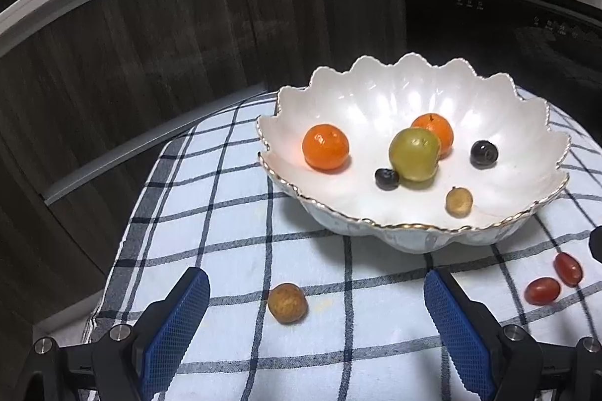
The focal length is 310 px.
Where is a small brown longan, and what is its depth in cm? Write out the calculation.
Position in the image: (288, 304)
Edge pixels: (270, 311), (304, 294)
Apparent size = sqrt((304 - 270)**2 + (311 - 294)**2) = 38 px
Physical size ~ 2.4 cm
Depth = focal length * physical size / apparent size = 310 * 2.4 / 38 = 19.6 cm
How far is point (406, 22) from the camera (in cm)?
68.8
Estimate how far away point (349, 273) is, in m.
0.219
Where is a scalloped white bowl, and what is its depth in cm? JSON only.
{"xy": [373, 100], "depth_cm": 35.7}
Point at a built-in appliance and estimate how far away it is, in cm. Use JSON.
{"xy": [484, 18], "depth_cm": 49.2}
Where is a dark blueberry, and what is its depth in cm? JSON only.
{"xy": [484, 154], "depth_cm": 25.9}
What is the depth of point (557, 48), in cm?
38.1
